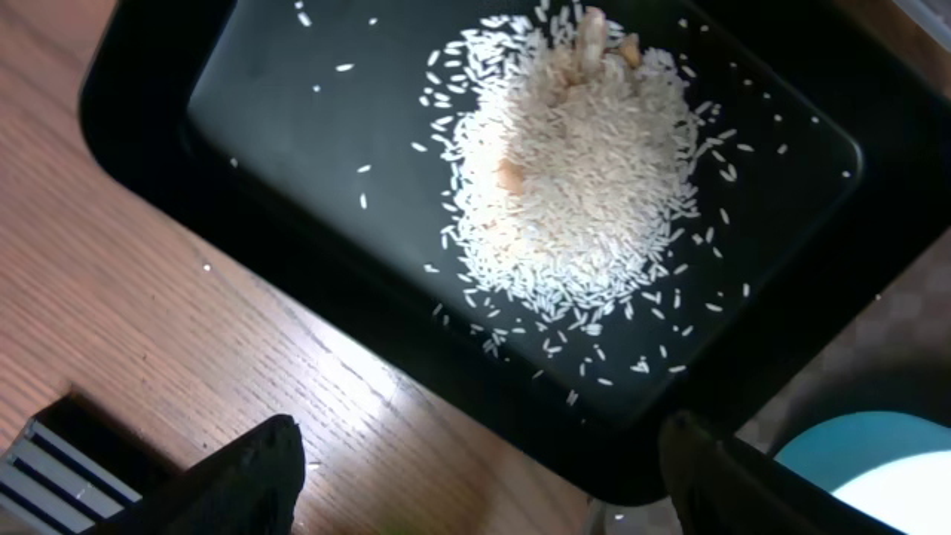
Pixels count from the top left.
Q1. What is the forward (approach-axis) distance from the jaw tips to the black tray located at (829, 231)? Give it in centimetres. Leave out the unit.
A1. 11.6

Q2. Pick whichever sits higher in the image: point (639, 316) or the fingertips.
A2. point (639, 316)

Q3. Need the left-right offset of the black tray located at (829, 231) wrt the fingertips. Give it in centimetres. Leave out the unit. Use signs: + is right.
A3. 14.7

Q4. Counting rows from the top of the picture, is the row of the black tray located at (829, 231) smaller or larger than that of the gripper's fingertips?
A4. smaller

